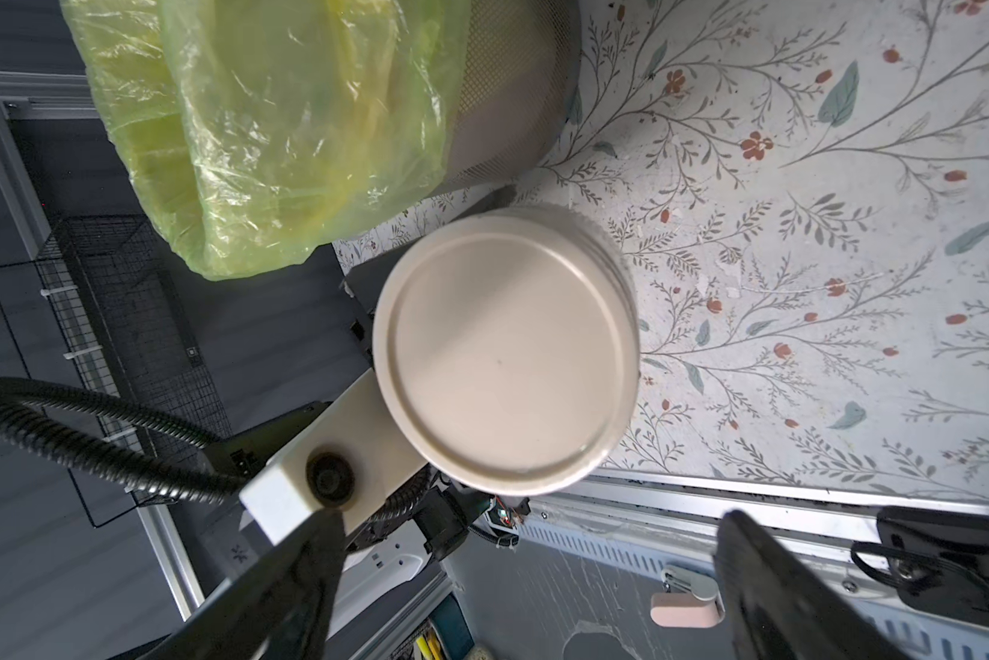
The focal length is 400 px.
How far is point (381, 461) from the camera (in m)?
0.14
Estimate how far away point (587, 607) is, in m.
0.57
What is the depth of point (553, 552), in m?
0.59
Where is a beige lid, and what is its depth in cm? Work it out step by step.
Position in the image: (505, 338)
Opposite edges: (500, 214), (511, 494)
Apparent size = √((511 − 500)² + (494 − 214)²) = 280 px
Actual size ≈ 7.8 cm
Depth = focal length × actual size / apparent size = 400 × 7.8 / 280 = 11.1 cm
